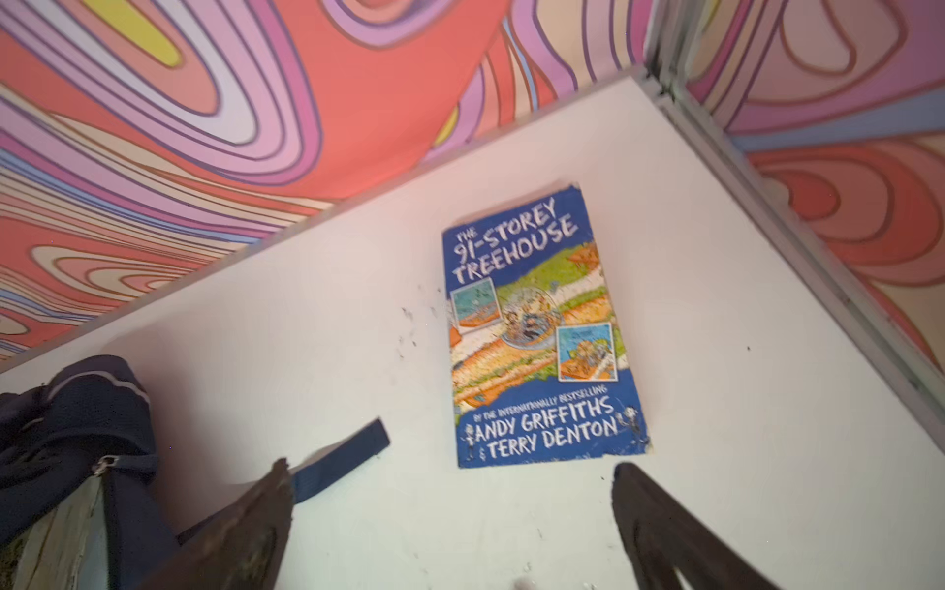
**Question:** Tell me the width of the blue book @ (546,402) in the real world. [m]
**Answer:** Looks like 0.135 m.

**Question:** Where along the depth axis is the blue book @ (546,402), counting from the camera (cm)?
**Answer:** Close to 24.7 cm.

